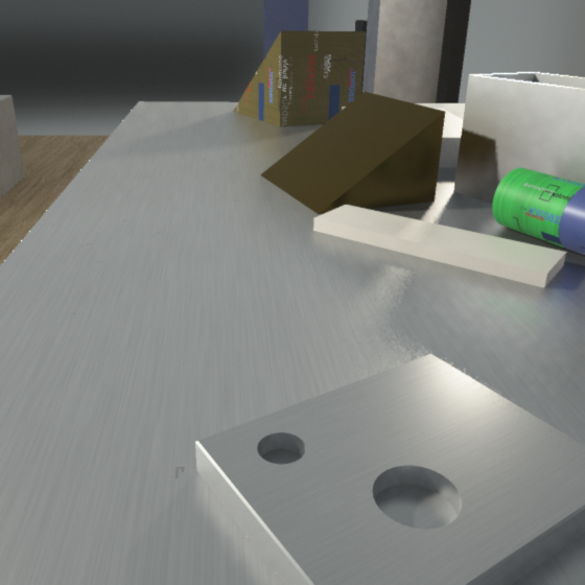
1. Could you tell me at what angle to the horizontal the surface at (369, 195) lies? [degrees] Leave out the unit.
90
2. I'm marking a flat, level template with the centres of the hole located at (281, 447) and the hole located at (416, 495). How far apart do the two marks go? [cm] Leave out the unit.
3.5
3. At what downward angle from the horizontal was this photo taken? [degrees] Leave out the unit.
25
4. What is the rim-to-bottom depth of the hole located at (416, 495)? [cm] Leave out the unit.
0.6
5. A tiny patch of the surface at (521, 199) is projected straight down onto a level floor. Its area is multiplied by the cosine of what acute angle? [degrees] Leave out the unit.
71
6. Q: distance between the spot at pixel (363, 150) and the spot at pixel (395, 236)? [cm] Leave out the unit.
10.1
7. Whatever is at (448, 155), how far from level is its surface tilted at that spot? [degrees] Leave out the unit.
90
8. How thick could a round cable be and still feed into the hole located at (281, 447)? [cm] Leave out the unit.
1.2
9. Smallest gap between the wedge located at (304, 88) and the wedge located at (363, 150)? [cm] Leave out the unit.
18.1
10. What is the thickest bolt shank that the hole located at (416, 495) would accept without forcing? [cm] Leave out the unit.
2.0
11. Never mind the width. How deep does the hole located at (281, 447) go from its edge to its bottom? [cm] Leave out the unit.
0.5
